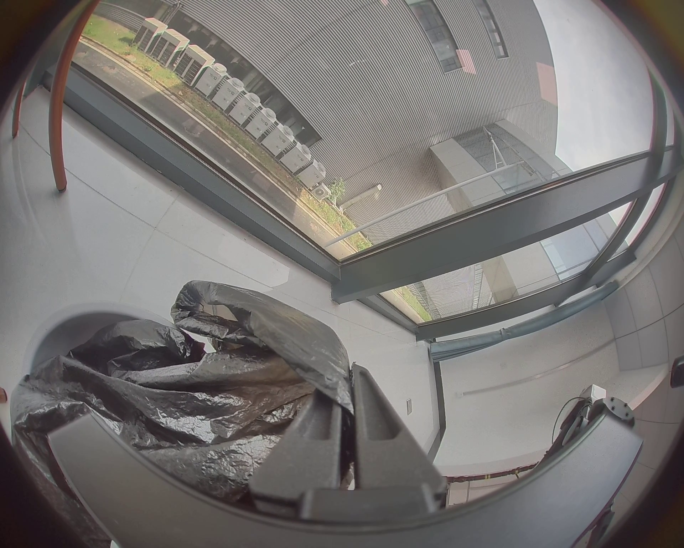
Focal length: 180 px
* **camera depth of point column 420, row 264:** 61.7 centimeters
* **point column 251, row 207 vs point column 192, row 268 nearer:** point column 192, row 268
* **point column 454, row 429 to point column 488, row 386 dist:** 76.0 centimeters
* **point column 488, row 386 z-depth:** 186.3 centimeters
